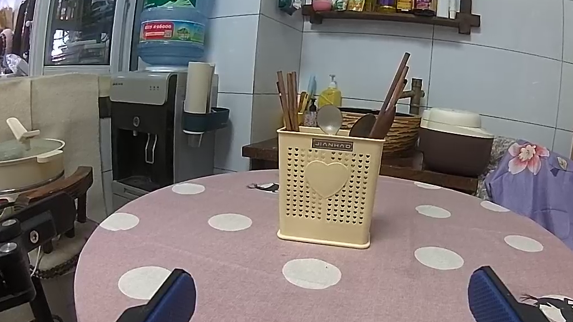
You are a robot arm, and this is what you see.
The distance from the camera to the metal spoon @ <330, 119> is 47.5 cm.
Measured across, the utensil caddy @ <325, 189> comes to 13.2 cm.
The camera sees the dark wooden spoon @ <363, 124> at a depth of 49.1 cm.
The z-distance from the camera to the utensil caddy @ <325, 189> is 46.1 cm.
